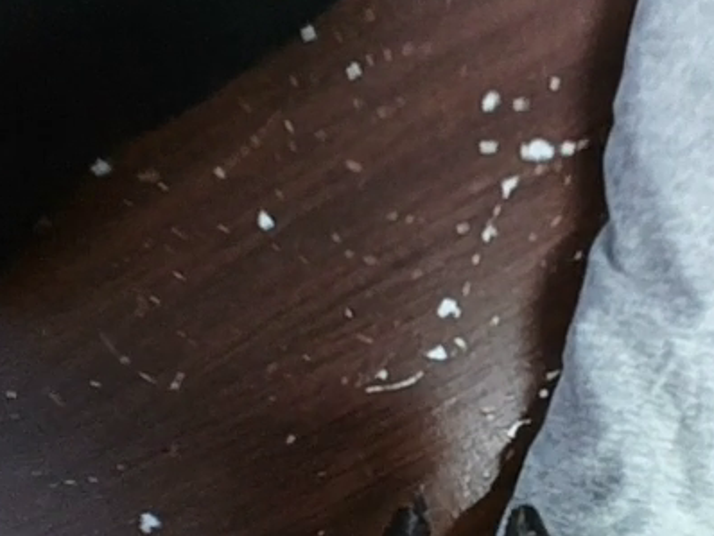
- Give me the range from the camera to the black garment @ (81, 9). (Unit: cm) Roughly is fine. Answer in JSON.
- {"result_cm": 8}
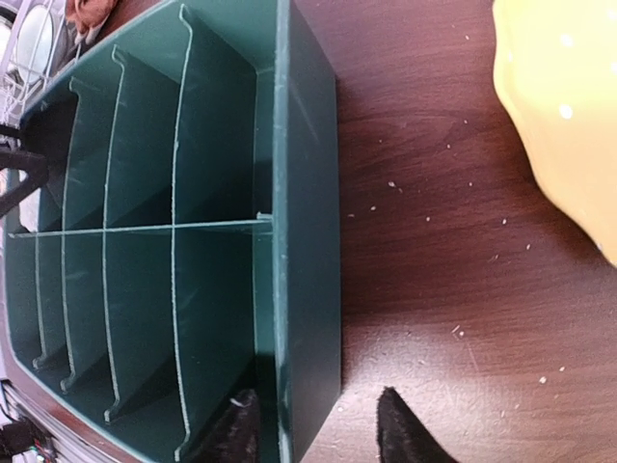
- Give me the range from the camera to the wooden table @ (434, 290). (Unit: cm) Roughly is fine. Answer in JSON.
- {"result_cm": 16}
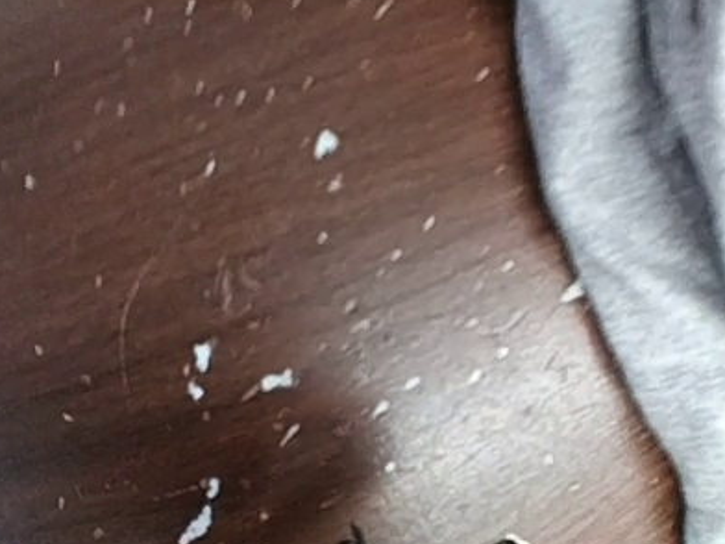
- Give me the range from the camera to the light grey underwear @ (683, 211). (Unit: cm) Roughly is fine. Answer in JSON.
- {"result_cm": 12}
